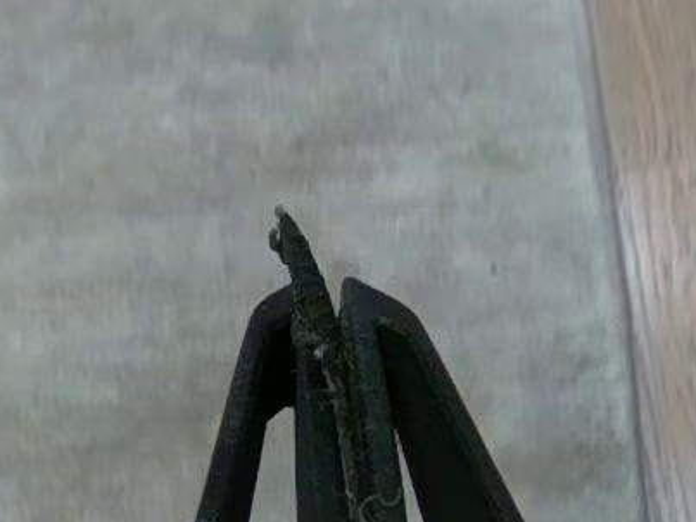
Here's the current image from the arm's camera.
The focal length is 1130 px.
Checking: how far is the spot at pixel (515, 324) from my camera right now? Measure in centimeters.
69.7 centimeters from the camera.
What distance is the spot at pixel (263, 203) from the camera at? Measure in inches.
About 26.7 inches.
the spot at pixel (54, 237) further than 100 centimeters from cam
No.
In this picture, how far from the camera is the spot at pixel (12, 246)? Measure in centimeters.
It's roughly 69.5 centimeters from the lens.
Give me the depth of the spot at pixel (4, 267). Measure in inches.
Somewhere near 27.2 inches.
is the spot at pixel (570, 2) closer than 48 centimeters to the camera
No.
